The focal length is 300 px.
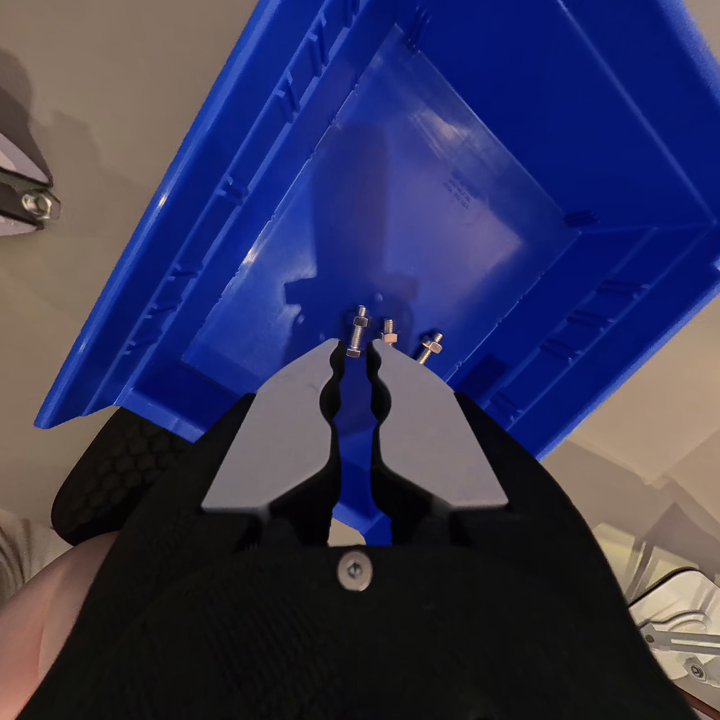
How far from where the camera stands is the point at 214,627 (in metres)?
0.044

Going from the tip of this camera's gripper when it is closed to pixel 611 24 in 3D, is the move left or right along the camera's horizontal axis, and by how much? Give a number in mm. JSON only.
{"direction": "right", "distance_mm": 98}

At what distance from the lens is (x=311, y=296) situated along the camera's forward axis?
225 mm

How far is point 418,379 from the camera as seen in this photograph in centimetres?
10.2

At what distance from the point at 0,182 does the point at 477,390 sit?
336 millimetres

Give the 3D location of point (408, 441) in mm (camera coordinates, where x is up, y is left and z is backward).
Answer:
(-21, -13, -79)

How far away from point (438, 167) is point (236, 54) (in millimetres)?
143

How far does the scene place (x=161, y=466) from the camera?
24.3cm

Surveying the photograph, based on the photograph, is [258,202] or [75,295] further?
[75,295]

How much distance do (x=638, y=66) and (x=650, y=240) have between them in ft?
0.302

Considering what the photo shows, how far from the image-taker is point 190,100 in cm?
18.3

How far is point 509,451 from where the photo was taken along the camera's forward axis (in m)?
0.077

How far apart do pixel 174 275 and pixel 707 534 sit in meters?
0.651

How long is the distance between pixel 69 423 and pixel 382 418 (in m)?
0.282

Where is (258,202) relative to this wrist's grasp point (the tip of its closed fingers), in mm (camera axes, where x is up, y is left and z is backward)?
(84, 56, -28)

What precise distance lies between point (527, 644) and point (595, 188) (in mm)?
232

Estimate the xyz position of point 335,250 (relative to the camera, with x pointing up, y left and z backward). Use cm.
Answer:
(7.8, 1.8, -21.5)

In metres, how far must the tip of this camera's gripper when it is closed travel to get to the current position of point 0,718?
0.305

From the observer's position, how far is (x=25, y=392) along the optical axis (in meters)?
0.233

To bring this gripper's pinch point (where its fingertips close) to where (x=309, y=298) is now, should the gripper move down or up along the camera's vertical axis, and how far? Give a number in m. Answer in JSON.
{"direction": "up", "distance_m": 0.040}

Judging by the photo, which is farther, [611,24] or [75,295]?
[75,295]

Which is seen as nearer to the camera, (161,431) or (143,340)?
(143,340)

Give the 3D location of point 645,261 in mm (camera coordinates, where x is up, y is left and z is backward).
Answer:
(55, -161, -171)

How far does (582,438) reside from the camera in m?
0.289

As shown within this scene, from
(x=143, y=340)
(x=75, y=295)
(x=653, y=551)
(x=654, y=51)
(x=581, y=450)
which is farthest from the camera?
(x=653, y=551)

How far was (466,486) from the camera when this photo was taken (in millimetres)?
68

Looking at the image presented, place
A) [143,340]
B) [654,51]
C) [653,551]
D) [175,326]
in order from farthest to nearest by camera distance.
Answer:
[653,551]
[175,326]
[143,340]
[654,51]
